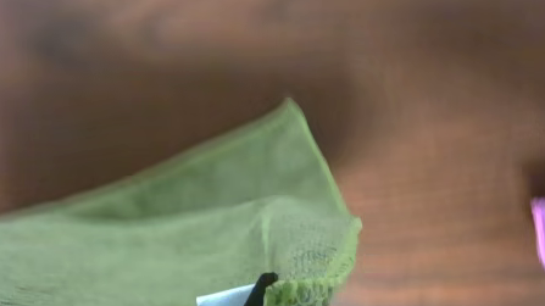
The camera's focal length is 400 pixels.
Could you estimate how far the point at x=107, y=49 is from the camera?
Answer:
The camera is 13.4 inches from the point at x=107, y=49.
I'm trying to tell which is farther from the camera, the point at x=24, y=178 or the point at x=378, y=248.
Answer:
The point at x=24, y=178 lies farther out.
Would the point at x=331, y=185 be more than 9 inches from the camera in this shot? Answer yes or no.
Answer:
yes
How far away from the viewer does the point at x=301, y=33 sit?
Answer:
Somewhere near 12.5 inches.
